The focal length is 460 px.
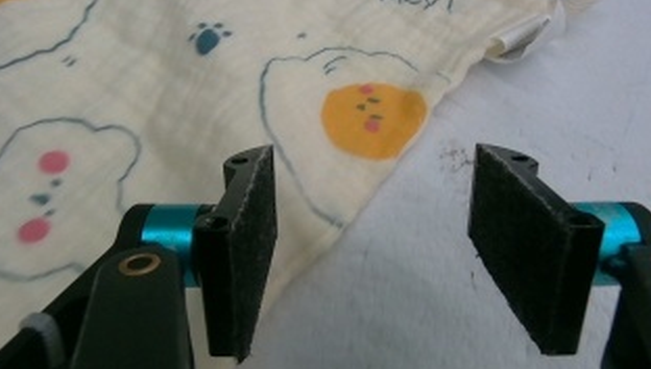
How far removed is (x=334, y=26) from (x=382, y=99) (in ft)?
0.145

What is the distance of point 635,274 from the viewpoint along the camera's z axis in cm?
6.5

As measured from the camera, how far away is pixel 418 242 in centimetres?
13.6

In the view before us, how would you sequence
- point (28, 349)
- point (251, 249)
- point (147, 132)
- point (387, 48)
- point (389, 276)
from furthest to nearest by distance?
1. point (387, 48)
2. point (147, 132)
3. point (389, 276)
4. point (251, 249)
5. point (28, 349)

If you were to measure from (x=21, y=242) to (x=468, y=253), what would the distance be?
0.425 ft

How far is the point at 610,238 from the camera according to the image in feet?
0.242

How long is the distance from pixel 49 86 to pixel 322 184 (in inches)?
4.21

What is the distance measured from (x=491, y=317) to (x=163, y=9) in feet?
0.556

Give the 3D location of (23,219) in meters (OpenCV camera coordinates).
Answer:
(-0.089, 0.010, 0.135)

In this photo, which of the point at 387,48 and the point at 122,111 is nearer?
the point at 122,111

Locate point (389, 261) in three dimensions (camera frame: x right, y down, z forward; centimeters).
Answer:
(1.8, 2.2, 13.2)

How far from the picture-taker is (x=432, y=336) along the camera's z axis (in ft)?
0.400

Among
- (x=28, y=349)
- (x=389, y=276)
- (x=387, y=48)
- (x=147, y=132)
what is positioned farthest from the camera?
(x=387, y=48)

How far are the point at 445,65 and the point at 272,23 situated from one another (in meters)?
0.072

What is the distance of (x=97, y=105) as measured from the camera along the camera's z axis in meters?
0.159

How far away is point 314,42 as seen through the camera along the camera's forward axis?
0.590 ft

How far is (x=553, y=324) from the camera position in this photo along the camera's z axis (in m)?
0.073

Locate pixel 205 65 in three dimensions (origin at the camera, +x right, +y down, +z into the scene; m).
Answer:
(-0.046, -0.045, 0.171)

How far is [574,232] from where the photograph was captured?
6.8cm

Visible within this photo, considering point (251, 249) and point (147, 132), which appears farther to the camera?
point (147, 132)

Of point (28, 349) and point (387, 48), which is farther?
point (387, 48)

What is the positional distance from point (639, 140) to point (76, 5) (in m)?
0.226

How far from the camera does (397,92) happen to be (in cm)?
16.7
